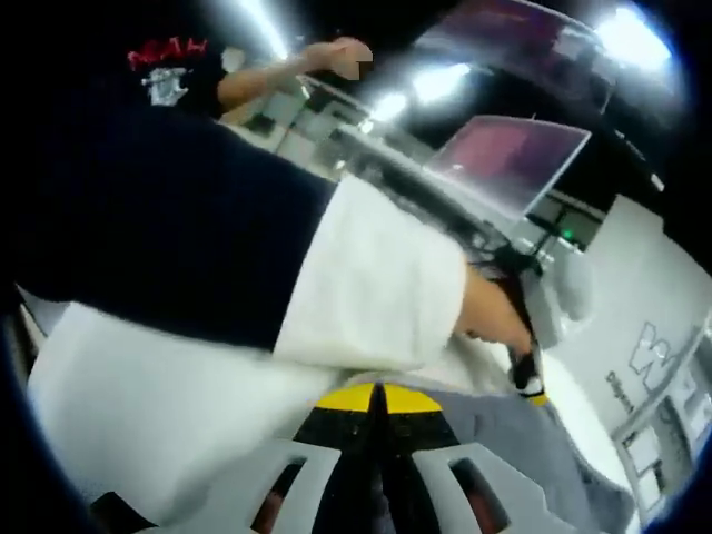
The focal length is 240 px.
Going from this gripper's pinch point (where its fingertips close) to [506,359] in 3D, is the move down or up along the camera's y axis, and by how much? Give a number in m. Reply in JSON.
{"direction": "down", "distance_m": 0.069}

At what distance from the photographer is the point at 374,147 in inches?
7.80

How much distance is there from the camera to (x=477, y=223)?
0.25 m

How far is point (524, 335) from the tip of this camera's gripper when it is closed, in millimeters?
157

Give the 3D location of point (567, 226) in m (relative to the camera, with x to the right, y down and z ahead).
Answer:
(3.056, -0.793, 2.651)

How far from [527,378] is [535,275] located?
0.11 meters

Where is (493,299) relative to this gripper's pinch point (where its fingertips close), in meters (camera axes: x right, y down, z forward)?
(0.099, -0.035, 0.065)

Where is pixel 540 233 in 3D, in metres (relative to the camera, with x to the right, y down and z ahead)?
(2.763, -0.726, 3.088)

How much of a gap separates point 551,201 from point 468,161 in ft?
12.86

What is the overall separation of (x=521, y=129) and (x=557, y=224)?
3700 mm

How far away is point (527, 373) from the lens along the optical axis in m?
0.19

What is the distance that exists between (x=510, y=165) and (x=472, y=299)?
282 mm

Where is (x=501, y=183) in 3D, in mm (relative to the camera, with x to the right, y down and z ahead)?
(208, -151, 314)

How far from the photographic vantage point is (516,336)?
0.636ft

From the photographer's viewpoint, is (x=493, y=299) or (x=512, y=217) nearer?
(x=493, y=299)

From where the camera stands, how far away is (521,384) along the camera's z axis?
0.650 ft

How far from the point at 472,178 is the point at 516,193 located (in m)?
0.12

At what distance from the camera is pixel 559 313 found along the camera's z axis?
16.8cm

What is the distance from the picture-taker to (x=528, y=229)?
3.29 meters

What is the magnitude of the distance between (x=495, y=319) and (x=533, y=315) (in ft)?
0.14

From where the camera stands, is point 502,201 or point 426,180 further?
point 502,201

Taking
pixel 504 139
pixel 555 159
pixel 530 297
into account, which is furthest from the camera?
pixel 504 139

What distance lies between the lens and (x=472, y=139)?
0.43m

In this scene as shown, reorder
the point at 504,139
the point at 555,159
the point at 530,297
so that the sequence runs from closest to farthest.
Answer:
the point at 530,297 → the point at 555,159 → the point at 504,139

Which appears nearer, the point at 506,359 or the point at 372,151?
the point at 372,151

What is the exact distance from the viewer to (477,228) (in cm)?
26.0
